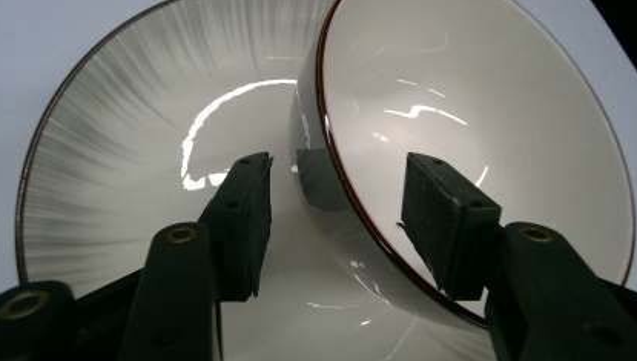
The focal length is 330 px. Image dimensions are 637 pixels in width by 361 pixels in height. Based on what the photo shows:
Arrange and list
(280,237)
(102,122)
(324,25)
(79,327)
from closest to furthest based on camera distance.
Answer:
(79,327) → (324,25) → (102,122) → (280,237)

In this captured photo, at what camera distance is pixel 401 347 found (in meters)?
0.128

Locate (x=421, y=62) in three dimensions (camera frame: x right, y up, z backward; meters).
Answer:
(0.042, 0.049, -0.137)

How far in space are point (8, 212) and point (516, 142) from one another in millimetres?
185

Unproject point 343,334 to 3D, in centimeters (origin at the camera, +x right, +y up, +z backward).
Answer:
(0.9, -5.8, -12.6)

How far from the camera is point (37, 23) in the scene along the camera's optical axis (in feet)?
0.435

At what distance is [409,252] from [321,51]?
0.102 metres

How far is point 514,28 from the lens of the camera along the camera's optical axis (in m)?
0.122

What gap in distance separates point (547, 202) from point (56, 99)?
0.533 ft

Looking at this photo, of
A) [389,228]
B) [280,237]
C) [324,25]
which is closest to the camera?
[324,25]

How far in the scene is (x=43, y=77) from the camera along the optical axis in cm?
12.7

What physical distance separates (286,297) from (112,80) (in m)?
0.096

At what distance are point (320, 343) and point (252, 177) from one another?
74 mm

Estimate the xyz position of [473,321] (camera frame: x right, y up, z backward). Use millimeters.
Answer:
(31, -29, -68)

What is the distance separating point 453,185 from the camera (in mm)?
79

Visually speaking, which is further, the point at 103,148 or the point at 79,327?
the point at 103,148

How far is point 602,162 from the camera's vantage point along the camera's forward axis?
0.114 m

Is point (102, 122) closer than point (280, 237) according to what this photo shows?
Yes

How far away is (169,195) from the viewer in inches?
4.76

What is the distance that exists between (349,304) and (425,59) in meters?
0.103

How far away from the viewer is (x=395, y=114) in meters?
0.160

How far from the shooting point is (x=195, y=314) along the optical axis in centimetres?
4.9

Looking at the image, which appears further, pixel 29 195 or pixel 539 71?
pixel 539 71
